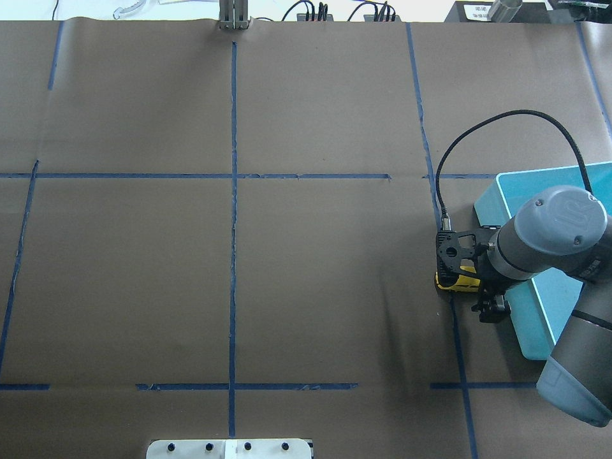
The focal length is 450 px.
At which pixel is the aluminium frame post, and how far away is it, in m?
(233, 14), 0.990 m
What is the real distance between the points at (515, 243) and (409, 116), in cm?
48.5
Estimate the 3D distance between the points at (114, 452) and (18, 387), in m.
0.198
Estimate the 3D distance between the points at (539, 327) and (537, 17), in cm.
80.0
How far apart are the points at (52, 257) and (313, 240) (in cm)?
49.1
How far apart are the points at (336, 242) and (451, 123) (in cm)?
37.2
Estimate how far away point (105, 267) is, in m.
0.827
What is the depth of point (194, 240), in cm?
85.0
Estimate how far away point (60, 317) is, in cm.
79.5
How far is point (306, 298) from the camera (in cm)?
81.4
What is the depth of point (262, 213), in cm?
86.7
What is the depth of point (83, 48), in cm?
100.1
